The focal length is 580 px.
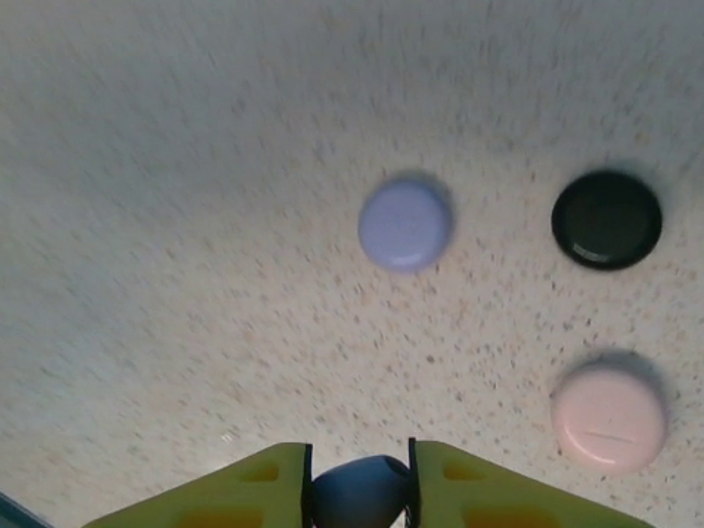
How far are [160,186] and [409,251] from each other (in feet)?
0.590

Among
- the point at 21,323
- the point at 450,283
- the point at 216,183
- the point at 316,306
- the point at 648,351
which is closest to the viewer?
the point at 648,351

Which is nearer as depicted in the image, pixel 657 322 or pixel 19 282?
pixel 657 322

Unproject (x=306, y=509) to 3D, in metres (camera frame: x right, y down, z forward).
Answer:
(-0.006, 0.032, 0.076)

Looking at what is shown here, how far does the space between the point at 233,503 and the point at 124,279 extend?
0.334 meters

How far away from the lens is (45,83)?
0.422 metres

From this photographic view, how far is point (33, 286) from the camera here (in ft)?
1.317

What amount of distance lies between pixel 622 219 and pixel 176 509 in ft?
0.818

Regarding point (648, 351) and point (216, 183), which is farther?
point (216, 183)

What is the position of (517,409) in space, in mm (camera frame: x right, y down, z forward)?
(83, 73, 289)

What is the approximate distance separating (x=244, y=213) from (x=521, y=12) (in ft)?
0.641

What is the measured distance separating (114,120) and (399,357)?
0.256 m

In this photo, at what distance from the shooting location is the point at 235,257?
0.352 m

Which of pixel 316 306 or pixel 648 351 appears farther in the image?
pixel 316 306

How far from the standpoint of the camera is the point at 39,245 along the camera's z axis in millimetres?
404

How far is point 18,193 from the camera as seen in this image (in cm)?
41.7

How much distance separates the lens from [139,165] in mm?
384

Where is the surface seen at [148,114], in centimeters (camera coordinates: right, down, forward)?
(-13.7, -10.1, 38.8)

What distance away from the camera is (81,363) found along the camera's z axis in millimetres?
379

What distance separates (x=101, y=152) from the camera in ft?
1.302

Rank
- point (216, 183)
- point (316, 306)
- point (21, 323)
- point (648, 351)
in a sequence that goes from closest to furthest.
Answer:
point (648, 351), point (316, 306), point (216, 183), point (21, 323)

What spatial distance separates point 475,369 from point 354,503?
0.223 meters

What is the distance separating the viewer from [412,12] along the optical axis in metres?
0.334
